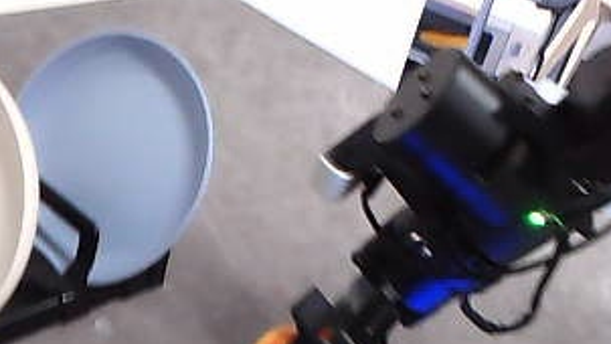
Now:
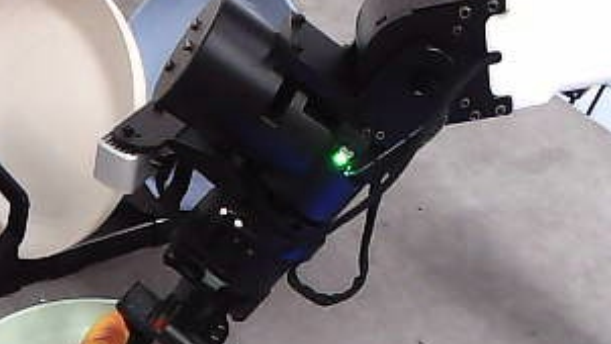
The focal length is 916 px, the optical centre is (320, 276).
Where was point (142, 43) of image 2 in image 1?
[32, 121]
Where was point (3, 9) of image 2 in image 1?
out of view
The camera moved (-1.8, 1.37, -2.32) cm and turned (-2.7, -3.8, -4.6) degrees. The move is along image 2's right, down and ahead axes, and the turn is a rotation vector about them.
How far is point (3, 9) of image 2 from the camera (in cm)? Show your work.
Same point in image 1: out of view, so can't triangulate
Depth ~ 66.1 cm
